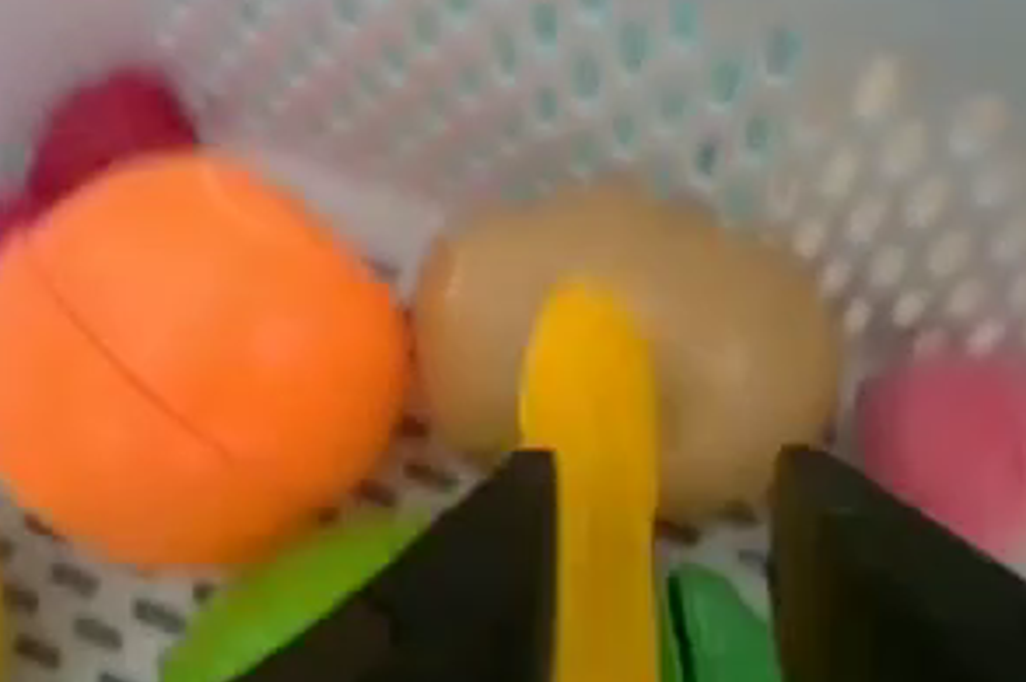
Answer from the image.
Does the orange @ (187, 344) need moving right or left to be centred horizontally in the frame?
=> right
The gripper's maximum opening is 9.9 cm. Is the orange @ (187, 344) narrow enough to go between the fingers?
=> yes
